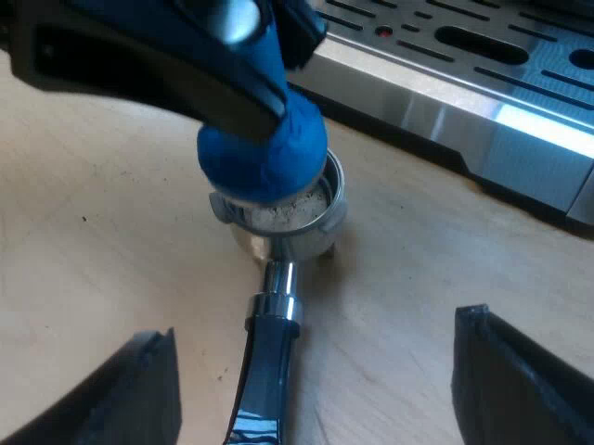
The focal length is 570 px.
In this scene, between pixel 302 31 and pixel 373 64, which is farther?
pixel 373 64

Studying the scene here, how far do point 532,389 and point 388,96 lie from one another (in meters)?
0.268

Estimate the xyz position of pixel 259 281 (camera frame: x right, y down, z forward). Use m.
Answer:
(-0.025, 0.027, 0.310)

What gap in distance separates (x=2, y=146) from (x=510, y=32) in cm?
33.3

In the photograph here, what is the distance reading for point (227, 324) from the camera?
29.5cm

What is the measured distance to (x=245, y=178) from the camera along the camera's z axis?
0.203 metres

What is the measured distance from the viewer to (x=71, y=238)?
13.17 inches

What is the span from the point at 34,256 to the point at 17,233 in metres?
0.023

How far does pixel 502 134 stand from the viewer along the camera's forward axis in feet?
0.991

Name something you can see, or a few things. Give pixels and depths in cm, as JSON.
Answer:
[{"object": "handle", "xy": [269, 352], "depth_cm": 24.7}, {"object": "metal holder", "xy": [312, 232], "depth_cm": 25.2}]

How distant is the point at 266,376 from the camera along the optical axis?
0.242 metres

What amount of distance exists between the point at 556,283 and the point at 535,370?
0.233 meters

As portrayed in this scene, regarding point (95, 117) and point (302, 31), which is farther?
point (95, 117)

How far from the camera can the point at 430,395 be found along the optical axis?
0.877ft

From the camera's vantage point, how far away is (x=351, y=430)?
0.259m

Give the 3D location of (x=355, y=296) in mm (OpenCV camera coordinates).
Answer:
(26, 34, 301)

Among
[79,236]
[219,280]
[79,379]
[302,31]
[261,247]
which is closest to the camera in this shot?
[302,31]

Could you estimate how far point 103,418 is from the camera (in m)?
0.080
